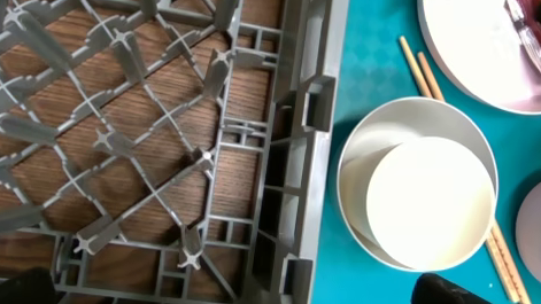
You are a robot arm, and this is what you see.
**So how far away from us is point (408, 72) in this picture?**
32.0 cm

**So how far away from us is point (372, 203) in this picture?**
21.5 cm

**So how far away from us is point (402, 204) in this picture?**
21.9 cm

**So how far away from us is point (123, 53) in this picture?**
19.4 cm

**So how far away from us is point (9, 235) in this picture?**
24.2 cm

**So how far away from us is point (299, 203) in this picture?**
20.2 cm

**From this vantage point, how far off is point (472, 1)?**
33.0 cm

